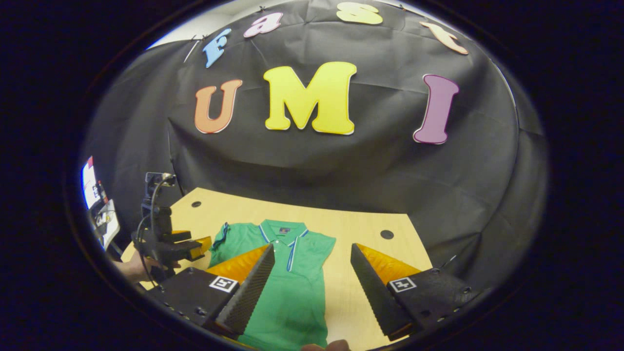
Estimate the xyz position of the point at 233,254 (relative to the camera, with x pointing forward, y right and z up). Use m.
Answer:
(0.384, -0.247, -0.260)

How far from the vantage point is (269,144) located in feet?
1.998

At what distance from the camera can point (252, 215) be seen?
1.942ft

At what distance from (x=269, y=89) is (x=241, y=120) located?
0.195 meters

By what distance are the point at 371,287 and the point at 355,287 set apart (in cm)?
34.8

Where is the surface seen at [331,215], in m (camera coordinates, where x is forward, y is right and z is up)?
(0.624, 0.072, -0.166)

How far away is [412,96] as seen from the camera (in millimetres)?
367

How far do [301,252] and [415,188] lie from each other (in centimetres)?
52.6

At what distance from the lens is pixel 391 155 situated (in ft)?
1.689

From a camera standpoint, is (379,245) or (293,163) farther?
(293,163)

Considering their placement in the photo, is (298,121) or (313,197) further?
(313,197)

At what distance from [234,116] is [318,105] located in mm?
379

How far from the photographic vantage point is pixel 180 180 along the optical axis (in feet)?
2.532

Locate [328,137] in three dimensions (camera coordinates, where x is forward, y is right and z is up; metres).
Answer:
(0.542, 0.055, 0.173)

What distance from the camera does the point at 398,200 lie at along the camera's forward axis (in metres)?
0.610

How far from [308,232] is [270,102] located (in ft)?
1.883

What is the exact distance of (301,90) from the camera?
0.473 m

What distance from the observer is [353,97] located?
43.9 cm

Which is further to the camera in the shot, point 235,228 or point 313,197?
point 313,197

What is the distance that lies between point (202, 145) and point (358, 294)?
3.252 feet

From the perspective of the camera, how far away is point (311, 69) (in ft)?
1.385

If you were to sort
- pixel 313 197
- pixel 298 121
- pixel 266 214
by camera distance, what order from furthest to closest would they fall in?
pixel 313 197
pixel 266 214
pixel 298 121

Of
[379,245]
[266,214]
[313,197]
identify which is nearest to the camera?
[379,245]
